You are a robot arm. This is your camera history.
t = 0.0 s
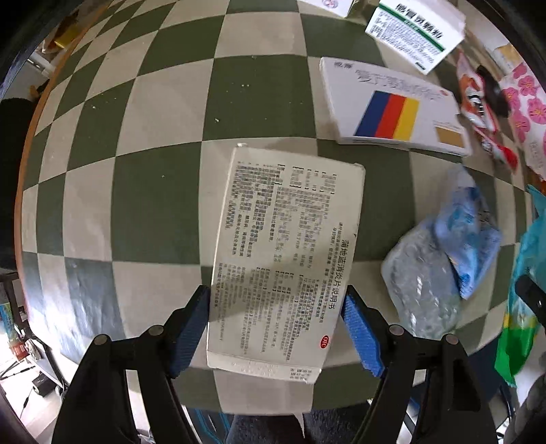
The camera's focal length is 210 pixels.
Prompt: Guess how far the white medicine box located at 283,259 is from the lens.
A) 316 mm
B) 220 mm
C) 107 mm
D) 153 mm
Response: C

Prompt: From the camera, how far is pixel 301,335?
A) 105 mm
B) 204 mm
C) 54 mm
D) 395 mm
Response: A

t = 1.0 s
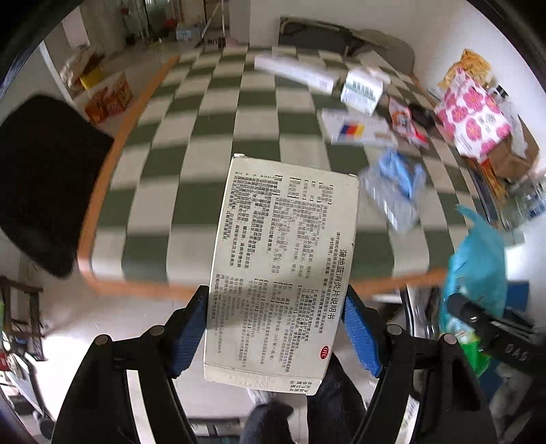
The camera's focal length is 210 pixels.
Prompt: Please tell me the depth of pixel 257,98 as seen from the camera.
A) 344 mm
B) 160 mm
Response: A

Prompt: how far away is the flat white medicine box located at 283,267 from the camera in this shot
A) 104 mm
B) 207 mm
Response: A

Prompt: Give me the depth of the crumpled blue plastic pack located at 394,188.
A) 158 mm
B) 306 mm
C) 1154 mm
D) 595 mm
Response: B

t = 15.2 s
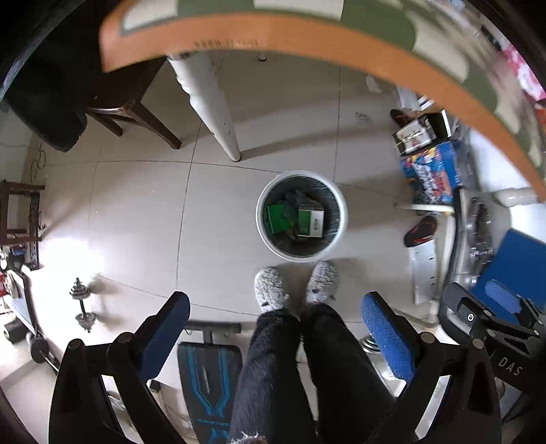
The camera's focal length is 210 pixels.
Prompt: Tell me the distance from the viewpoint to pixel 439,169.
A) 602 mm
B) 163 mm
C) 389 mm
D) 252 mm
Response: A

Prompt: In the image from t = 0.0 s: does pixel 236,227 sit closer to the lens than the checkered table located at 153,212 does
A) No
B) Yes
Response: B

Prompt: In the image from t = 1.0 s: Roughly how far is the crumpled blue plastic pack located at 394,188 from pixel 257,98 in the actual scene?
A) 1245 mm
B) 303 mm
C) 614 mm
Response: B

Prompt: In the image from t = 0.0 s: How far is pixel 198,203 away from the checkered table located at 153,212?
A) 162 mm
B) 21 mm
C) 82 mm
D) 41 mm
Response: D

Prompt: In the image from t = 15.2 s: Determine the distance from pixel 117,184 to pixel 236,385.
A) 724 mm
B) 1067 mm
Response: B

